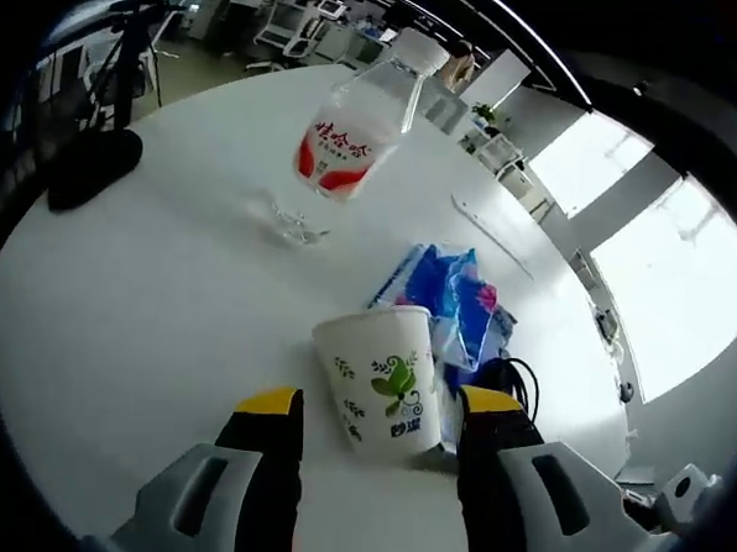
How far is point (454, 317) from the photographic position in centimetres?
18.3

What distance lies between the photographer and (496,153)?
2716 mm

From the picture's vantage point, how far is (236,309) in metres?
0.148

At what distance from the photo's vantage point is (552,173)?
3.024 m

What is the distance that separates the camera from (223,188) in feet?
0.611

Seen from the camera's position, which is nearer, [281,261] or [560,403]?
[281,261]

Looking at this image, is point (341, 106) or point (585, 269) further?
point (585, 269)

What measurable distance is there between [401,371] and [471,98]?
223.27 inches

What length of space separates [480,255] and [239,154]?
14.53 inches

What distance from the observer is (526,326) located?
0.367 metres

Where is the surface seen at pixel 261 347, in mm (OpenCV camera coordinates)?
(-65, 43, 145)

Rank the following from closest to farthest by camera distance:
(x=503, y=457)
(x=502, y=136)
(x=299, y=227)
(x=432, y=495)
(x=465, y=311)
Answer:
1. (x=503, y=457)
2. (x=432, y=495)
3. (x=299, y=227)
4. (x=465, y=311)
5. (x=502, y=136)

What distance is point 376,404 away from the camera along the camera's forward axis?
117mm

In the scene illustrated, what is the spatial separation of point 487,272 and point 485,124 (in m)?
3.399

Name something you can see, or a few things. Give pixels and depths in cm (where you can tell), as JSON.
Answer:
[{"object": "white table", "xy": [150, 292]}, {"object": "paper cup", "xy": [380, 380], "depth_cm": 11.8}]

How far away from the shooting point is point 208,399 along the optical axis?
110 mm

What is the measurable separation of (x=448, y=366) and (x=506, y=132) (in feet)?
18.960

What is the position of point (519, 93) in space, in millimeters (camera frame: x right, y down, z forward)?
(3581, -4441, 4339)
